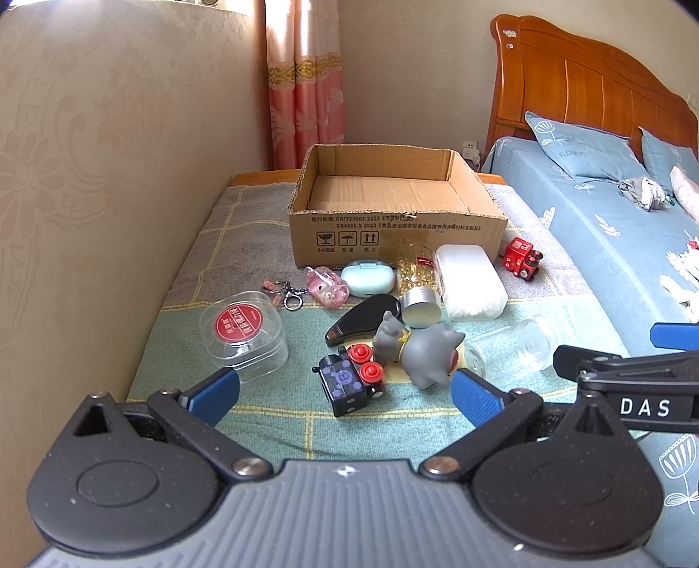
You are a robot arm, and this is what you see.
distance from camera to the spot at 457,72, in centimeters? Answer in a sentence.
The camera sees the spot at 457,72 at a depth of 118.3 centimeters.
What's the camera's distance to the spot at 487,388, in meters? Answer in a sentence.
Relative to the camera, the spot at 487,388 sits at a depth of 0.107 meters.
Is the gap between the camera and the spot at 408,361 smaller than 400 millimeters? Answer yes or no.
Yes.
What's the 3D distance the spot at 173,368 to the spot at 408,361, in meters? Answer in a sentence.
The spot at 173,368 and the spot at 408,361 are 0.225 meters apart.
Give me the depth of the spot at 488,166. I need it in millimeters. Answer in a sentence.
From the viewpoint of this photo, the spot at 488,166 is 1310 millimeters away.
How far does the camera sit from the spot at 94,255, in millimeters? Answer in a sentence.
The spot at 94,255 appears at a camera distance of 228 millimeters.
